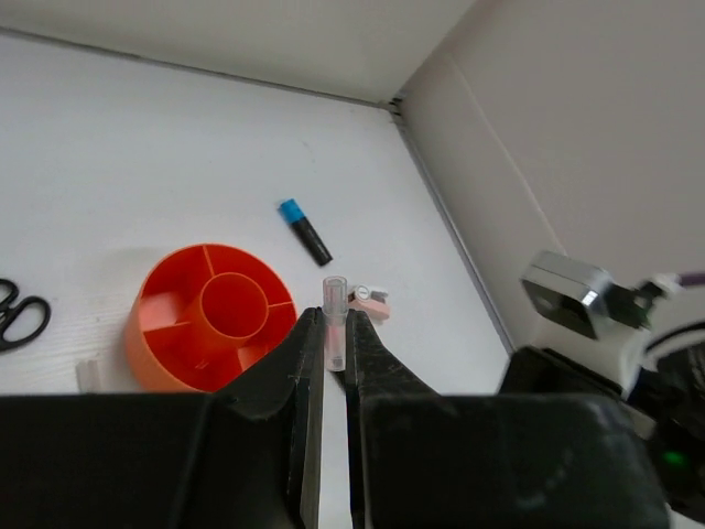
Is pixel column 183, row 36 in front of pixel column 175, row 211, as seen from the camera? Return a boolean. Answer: False
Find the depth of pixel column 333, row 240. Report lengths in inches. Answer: 25.4
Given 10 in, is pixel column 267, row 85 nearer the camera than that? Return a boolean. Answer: False
